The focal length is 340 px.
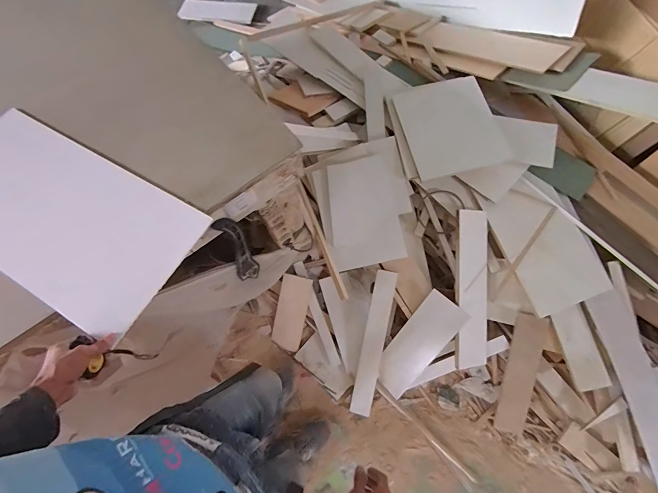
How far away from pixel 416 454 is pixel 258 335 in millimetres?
725

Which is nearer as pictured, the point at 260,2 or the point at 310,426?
the point at 310,426

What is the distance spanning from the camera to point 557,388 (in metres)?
1.182

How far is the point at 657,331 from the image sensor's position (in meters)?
1.326

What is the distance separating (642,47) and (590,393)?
1234 mm

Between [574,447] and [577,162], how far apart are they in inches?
40.28

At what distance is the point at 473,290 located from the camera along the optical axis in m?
1.146

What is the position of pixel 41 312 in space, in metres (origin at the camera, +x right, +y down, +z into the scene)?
(-0.546, 0.125, 0.638)

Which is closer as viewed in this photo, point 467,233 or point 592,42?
point 467,233

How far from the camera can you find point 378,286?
1.250m

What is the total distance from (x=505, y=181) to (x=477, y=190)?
0.310ft

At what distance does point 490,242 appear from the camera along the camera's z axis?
3.950ft

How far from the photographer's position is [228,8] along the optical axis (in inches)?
79.17

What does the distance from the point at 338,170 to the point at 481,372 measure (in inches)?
36.24

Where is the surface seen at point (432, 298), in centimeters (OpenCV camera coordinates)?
(35.6, 17.9, 115.6)

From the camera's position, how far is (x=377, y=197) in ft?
3.922

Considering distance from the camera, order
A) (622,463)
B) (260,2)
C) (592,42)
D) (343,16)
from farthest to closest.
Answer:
1. (260,2)
2. (343,16)
3. (592,42)
4. (622,463)

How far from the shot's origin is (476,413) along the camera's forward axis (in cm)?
123.9

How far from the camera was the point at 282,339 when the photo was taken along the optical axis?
133.5 cm

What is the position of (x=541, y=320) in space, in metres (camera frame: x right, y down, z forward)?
(0.717, 0.251, 1.133)

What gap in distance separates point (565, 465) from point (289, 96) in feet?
5.712

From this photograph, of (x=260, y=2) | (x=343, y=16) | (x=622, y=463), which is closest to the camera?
(x=622, y=463)

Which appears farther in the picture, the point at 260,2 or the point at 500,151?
the point at 260,2
